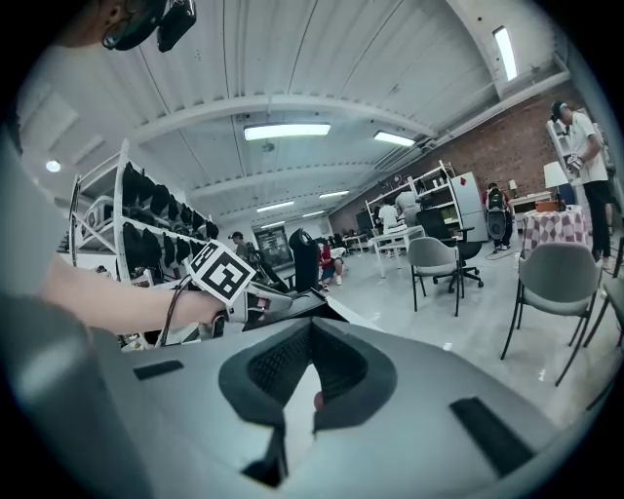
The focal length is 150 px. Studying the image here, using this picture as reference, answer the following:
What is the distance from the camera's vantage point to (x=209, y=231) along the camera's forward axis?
76.30 inches

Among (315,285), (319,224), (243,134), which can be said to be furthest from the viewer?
(319,224)

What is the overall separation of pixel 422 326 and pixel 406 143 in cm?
338.6

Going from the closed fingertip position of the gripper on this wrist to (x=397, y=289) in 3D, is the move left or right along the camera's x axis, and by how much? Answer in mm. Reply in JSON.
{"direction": "right", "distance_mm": 1238}

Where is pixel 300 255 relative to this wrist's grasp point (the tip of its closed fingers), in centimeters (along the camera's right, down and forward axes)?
(-7.9, 2.4, 110.4)

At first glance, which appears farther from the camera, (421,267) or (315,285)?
(421,267)

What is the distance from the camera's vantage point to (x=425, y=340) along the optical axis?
0.88 meters

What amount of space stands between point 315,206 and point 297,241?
390.0 cm

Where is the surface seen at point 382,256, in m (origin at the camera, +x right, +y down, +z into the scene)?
(2.027, 0.291, 3.926)

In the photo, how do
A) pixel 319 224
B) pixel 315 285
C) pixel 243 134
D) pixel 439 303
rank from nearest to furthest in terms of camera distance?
1. pixel 315 285
2. pixel 439 303
3. pixel 243 134
4. pixel 319 224

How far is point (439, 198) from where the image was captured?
281.9 cm

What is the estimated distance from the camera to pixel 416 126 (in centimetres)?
210.3

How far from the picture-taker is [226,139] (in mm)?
1728

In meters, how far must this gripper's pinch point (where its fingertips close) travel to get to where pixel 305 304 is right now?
0.33

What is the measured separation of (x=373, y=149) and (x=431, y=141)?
1.49 m

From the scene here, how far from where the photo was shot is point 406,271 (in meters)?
2.39

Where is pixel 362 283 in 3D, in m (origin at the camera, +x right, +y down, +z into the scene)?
(0.955, 0.686, 2.631)

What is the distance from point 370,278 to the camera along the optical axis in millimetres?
2726

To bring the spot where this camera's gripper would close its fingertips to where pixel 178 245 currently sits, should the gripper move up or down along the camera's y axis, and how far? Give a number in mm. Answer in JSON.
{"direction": "up", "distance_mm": 65}

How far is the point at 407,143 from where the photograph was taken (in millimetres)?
2430

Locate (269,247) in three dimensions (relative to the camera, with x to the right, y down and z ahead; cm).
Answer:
(-132.0, 1.6, 456.2)

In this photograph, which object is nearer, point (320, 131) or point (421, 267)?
point (421, 267)

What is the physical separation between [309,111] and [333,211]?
11.945 ft

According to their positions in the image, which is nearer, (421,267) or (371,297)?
(421,267)

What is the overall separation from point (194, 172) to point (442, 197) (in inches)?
208.30

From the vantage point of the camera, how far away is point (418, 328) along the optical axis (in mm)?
1034

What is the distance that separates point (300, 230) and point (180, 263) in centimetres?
106.8
